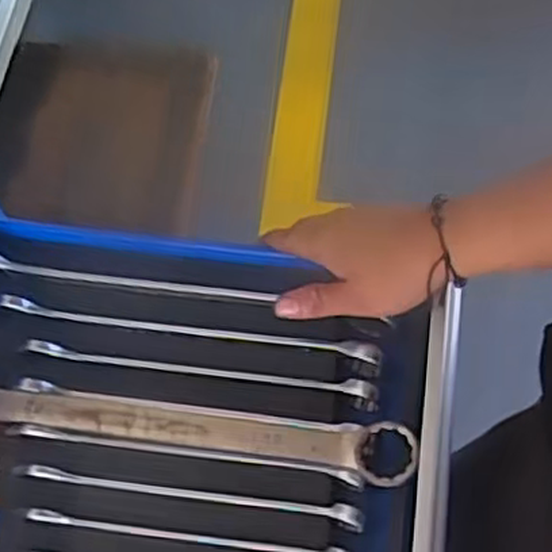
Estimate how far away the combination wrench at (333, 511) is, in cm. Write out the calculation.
Opposite edges: (19, 468), (362, 523)
Real span across the view ≈ 23.3 cm
Span in the image = √((362 - 19)² + (523 - 468)²) = 347 px
Focal length ≈ 810 px
Distance from the camera = focal length · real span / span in the image = 810 · 23.3 / 347 = 54.4 cm
